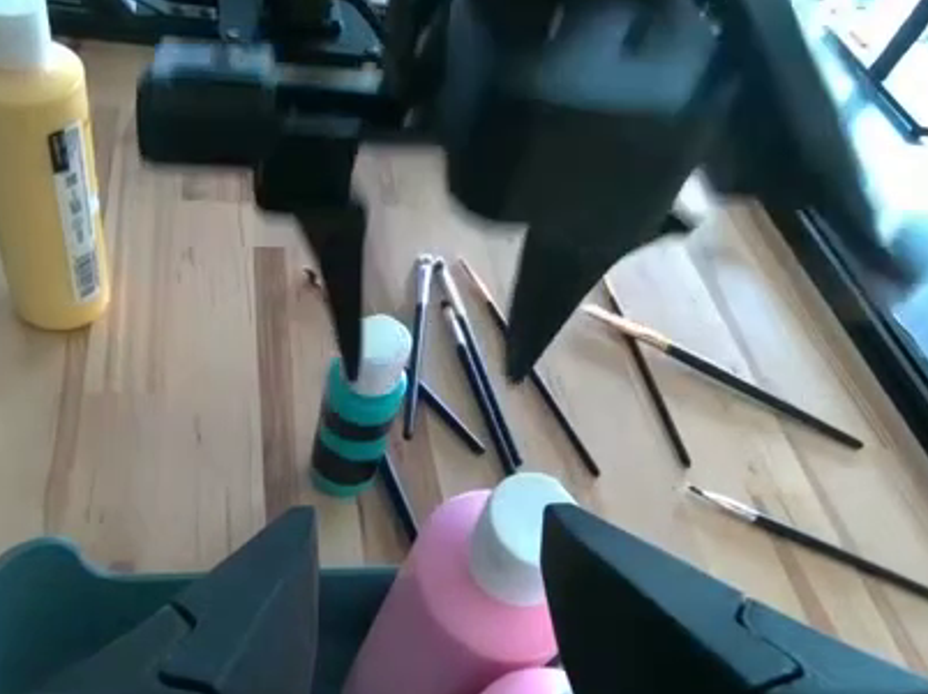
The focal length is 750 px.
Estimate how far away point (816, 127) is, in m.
0.140
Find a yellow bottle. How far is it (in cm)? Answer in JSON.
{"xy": [21, 77], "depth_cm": 28.9}
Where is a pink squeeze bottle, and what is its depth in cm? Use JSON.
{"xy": [462, 625], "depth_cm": 18.8}
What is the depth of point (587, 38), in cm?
14.4
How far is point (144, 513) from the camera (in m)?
0.341
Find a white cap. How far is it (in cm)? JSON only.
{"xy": [509, 529], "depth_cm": 17.6}
